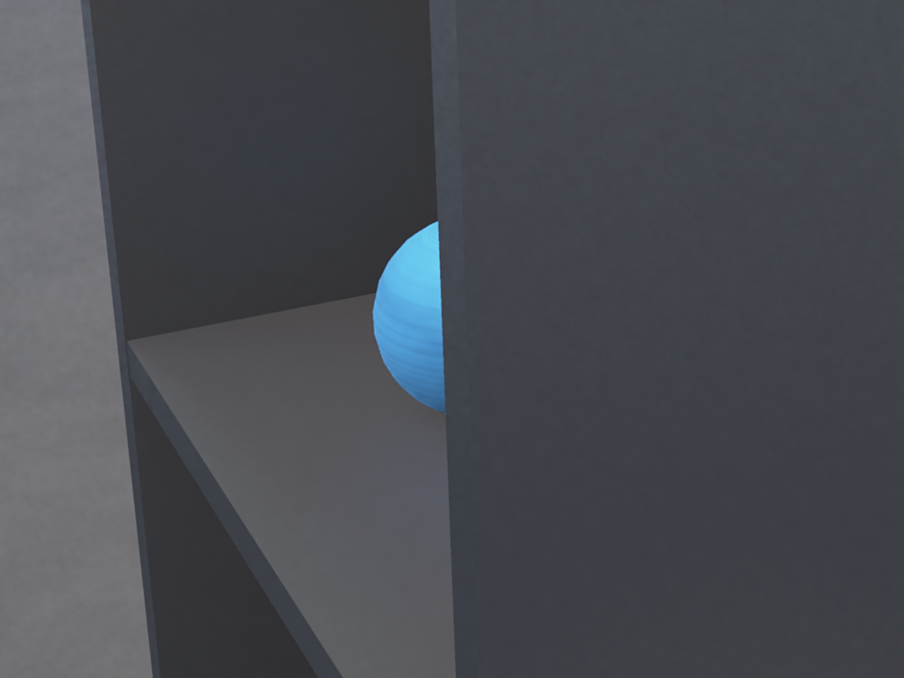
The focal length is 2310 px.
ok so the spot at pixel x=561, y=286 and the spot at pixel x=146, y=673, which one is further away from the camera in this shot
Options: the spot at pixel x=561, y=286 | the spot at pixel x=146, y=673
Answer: the spot at pixel x=146, y=673
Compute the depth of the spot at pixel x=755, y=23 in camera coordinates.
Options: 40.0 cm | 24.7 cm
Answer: 40.0 cm
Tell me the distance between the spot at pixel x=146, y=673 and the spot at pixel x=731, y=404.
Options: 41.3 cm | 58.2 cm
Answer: 58.2 cm
